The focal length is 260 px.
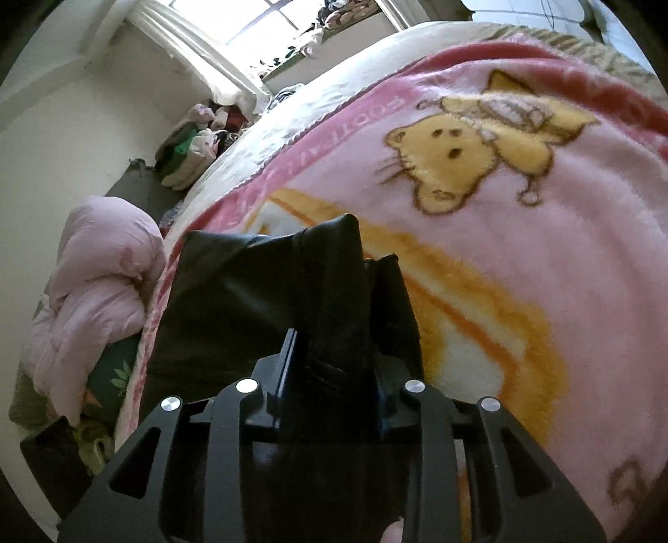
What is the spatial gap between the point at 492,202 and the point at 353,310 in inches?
5.24

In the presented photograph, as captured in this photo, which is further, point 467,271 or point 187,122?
point 187,122

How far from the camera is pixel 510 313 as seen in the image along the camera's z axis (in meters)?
0.12

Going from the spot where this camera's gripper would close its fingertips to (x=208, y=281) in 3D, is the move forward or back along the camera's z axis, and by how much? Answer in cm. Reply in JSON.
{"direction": "forward", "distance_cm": 3.8}

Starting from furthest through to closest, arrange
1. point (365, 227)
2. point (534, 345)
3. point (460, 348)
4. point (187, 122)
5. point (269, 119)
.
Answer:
point (187, 122) > point (269, 119) > point (365, 227) > point (460, 348) > point (534, 345)

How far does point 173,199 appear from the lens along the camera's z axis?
1.71 metres

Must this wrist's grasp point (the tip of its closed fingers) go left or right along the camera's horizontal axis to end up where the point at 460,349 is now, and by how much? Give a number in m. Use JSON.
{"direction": "right", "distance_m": 0.070}

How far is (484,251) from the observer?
0.468 feet

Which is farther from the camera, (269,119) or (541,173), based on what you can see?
(269,119)

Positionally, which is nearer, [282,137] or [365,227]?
[365,227]

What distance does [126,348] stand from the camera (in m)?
0.60

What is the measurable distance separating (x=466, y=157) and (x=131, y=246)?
0.93m

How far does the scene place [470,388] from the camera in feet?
0.36

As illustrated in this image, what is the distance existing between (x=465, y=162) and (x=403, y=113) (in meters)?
0.16

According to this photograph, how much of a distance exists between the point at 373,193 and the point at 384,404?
0.21m

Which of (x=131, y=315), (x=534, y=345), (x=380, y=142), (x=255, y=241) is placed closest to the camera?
(x=534, y=345)

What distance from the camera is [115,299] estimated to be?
0.60m

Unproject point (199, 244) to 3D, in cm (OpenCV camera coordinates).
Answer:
(-11.2, -2.6, 19.7)

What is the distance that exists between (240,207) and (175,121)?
277.0 centimetres

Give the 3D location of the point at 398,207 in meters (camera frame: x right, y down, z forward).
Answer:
(0.057, -0.057, 0.210)

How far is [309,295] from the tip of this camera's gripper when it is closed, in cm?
2.9

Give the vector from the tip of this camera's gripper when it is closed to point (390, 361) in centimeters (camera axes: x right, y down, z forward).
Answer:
(2.1, -0.4, -3.8)

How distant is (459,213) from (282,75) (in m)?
2.68

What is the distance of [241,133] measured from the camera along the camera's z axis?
1805mm

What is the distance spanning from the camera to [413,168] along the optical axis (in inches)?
8.73

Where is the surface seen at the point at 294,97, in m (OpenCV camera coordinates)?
(-0.188, -0.895, 1.069)

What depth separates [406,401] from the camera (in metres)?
0.07
